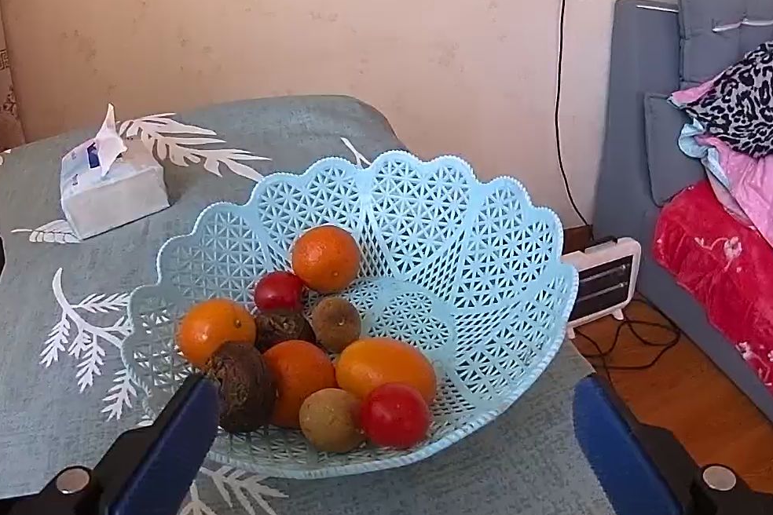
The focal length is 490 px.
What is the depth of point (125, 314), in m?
0.28
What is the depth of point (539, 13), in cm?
120.5
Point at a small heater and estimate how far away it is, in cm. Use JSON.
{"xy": [608, 268], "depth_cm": 124.3}
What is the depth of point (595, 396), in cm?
9.7
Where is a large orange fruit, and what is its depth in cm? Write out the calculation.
Position in the image: (324, 257)
Opposite edges: (302, 233), (351, 282)
Size in pixels = sqrt((351 - 302)^2 + (282 - 233)^2) = 69 px
True size ≈ 3.9 cm
Distance = focal length * true size / size in pixels = 490 * 3.9 / 69 = 27.7 cm
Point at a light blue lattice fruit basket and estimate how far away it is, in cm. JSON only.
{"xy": [464, 275], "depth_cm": 27.0}
